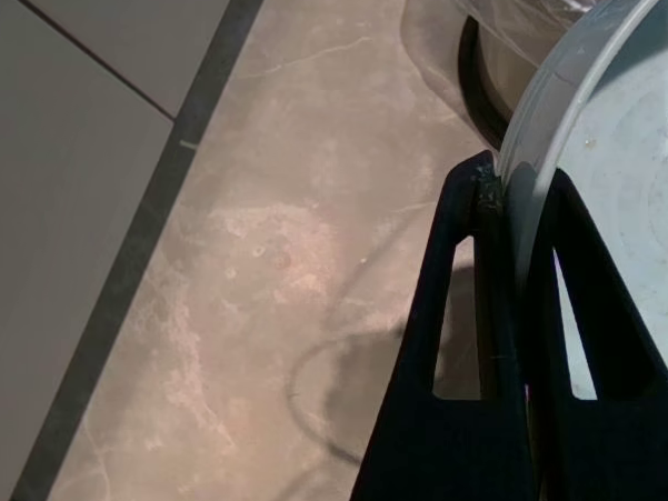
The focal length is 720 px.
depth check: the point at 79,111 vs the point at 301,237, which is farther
The point at 301,237.
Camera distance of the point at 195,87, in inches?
About 29.8 inches.
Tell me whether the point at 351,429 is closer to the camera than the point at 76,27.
Nope.
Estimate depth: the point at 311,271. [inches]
About 27.9 inches.
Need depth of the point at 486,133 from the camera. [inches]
About 27.5 inches.
